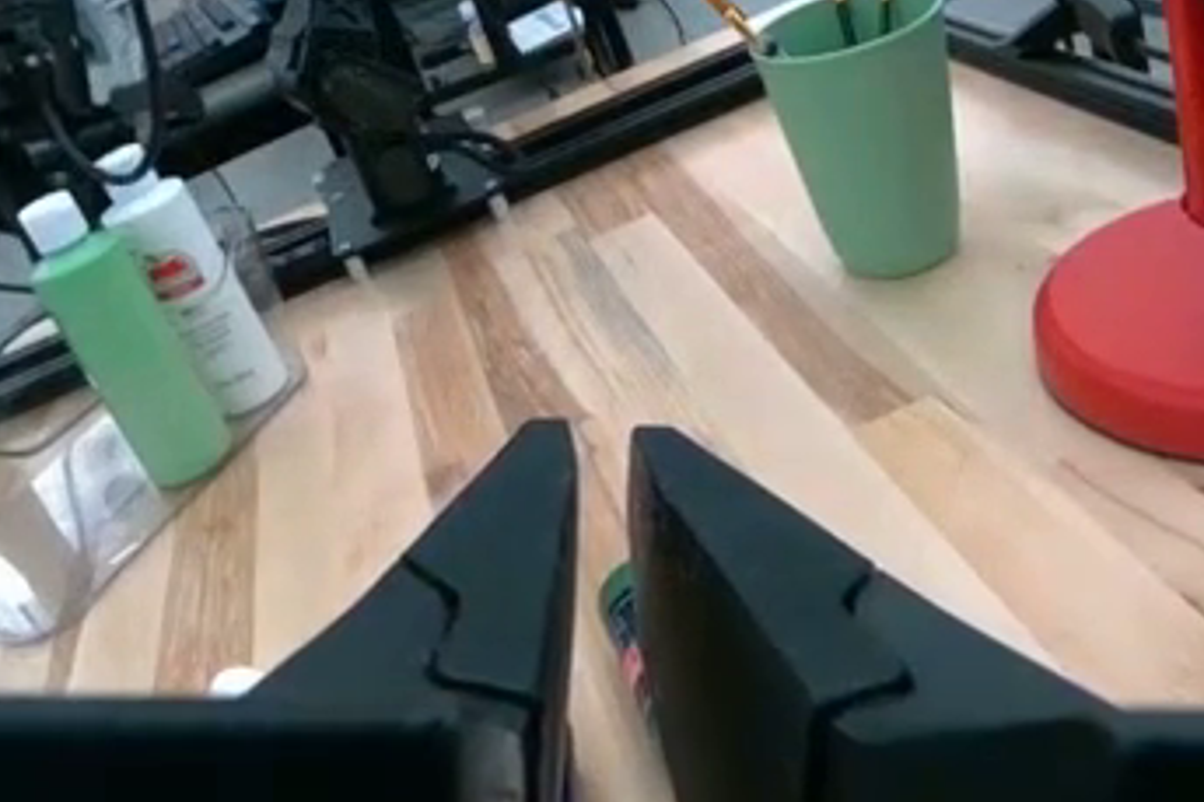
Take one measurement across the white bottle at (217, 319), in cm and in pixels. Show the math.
Physical size: about 14.5 cm
Edge pixels: (130, 182), (267, 398)
Size in the image = sqrt((267 - 130)^2 + (398 - 182)^2) = 256 px
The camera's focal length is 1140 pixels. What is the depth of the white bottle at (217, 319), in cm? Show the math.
Depth = focal length * physical size / size in the image = 1140 * 14.5 / 256 = 64.6 cm
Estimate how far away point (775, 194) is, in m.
0.669
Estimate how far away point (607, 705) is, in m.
0.385
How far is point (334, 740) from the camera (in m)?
0.035
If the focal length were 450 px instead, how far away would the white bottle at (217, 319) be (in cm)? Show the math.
Depth = focal length * physical size / size in the image = 450 * 14.5 / 256 = 25.5 cm
